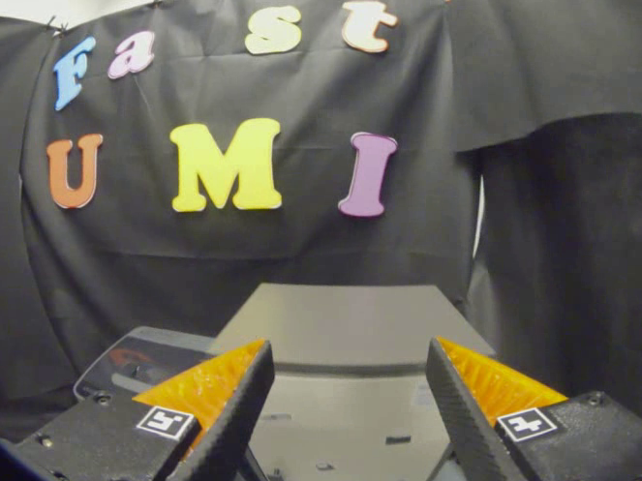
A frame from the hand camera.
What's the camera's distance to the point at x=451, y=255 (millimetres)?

890 mm

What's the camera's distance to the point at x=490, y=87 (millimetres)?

588 mm

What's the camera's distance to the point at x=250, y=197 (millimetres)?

925 mm

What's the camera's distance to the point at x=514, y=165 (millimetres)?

667 mm

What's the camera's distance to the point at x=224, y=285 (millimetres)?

984 mm

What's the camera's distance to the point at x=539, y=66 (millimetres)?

375 mm

